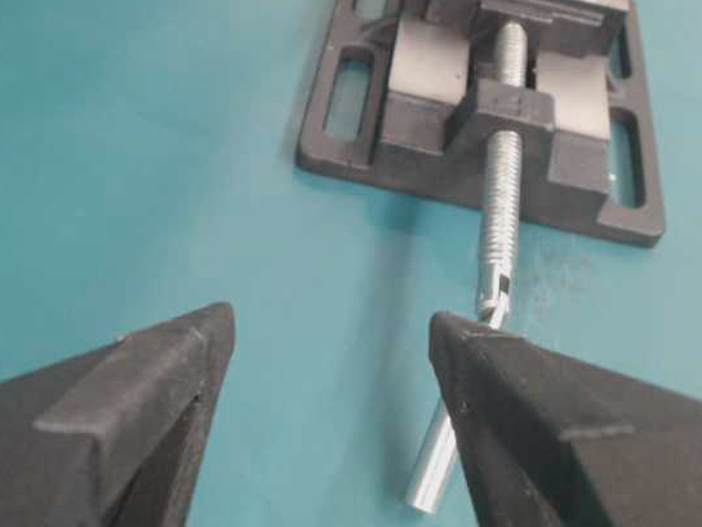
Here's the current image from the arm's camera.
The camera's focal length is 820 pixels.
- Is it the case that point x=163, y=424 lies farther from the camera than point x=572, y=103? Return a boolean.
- false
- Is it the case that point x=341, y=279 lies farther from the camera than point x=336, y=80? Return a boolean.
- false
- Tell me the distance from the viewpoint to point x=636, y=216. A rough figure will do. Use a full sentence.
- Along the camera's viewing axis, point x=636, y=216 is 37 cm out.
